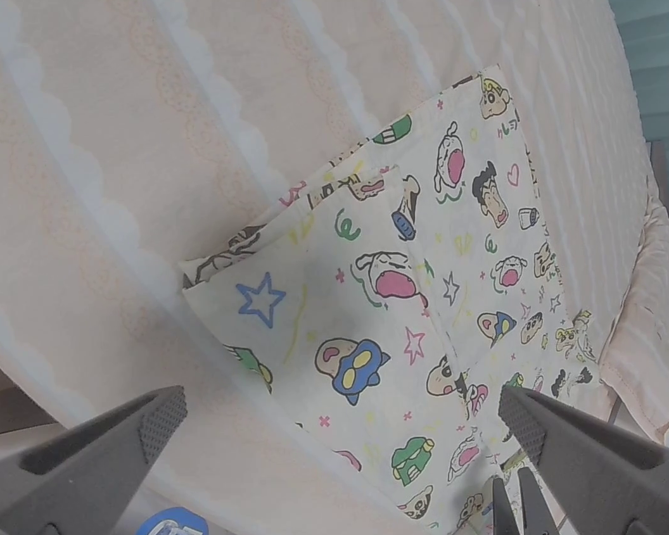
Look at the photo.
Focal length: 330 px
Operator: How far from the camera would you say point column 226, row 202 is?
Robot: 16.0 centimetres
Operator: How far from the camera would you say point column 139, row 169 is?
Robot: 13.5 centimetres
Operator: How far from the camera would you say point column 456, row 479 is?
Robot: 29.7 centimetres
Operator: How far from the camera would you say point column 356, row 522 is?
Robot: 23.9 centimetres
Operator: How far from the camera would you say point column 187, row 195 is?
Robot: 14.9 centimetres
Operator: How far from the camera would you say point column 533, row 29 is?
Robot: 31.3 centimetres
